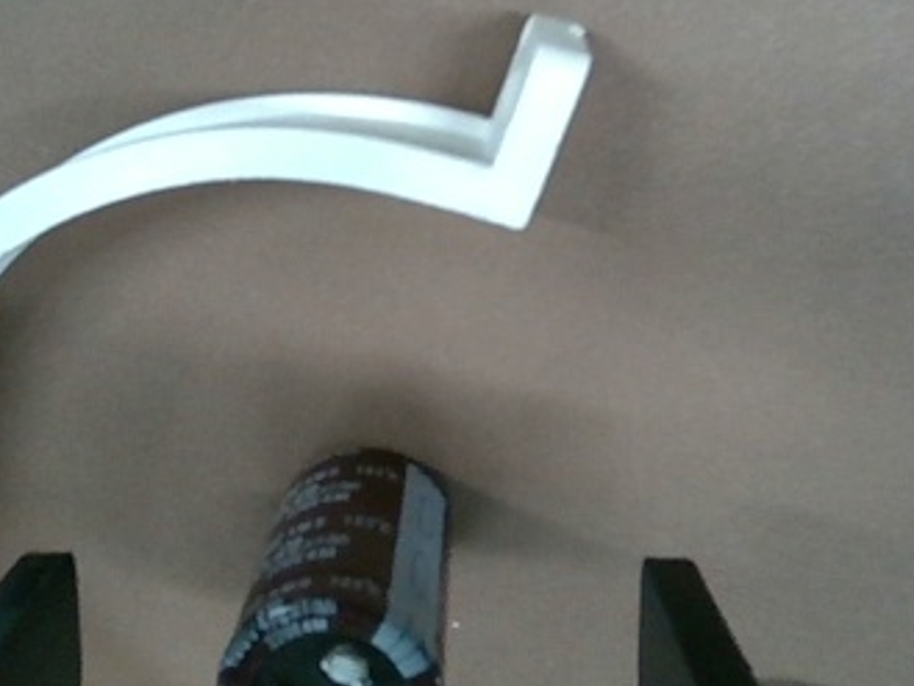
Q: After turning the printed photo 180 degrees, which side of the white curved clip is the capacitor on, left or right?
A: right
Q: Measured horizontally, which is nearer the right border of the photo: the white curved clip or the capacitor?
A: the white curved clip
